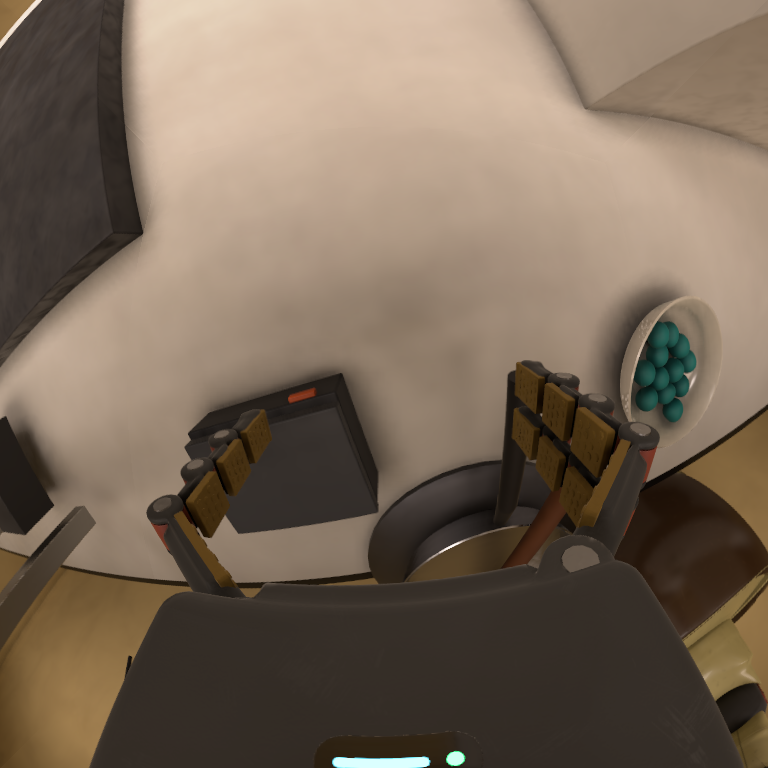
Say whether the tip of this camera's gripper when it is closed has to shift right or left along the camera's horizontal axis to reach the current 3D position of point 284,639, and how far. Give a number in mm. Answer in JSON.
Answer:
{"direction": "left", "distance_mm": 18}

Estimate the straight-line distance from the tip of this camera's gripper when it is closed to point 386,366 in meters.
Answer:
0.142

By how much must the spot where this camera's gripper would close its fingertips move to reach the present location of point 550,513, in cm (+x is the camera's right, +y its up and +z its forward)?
(14.4, -9.9, 8.0)

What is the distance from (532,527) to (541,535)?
13 millimetres

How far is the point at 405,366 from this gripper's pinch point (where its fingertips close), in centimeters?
14.3

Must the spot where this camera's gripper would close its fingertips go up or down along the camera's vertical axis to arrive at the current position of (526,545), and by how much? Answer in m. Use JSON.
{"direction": "down", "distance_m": 0.149}

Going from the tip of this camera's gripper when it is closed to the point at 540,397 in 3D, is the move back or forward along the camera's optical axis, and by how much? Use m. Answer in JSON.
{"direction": "back", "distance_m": 0.031}

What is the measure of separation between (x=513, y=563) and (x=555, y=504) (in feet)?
0.376

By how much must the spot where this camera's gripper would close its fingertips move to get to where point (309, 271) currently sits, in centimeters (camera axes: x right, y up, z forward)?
(-7.0, 11.6, 10.8)

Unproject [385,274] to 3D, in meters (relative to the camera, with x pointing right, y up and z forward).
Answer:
(0.001, 0.097, 0.278)

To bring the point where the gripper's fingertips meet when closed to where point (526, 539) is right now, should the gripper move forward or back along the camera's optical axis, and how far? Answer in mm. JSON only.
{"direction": "forward", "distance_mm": 113}

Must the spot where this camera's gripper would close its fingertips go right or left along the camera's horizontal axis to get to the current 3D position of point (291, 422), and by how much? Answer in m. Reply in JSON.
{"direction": "left", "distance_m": 0.078}

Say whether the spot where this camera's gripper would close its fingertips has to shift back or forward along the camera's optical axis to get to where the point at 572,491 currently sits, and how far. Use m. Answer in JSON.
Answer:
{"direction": "back", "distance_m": 0.062}

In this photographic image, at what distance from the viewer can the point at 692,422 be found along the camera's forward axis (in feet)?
0.921

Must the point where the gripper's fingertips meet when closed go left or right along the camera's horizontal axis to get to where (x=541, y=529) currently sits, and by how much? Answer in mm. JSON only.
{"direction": "right", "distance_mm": 144}

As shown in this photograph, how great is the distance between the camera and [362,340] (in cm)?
29.8

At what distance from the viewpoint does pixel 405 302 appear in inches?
11.27

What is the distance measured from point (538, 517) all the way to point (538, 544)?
0.036m

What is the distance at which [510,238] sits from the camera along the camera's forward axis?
0.265 metres

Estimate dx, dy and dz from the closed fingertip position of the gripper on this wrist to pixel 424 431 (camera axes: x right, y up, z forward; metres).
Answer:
(0.038, -0.033, 0.163)
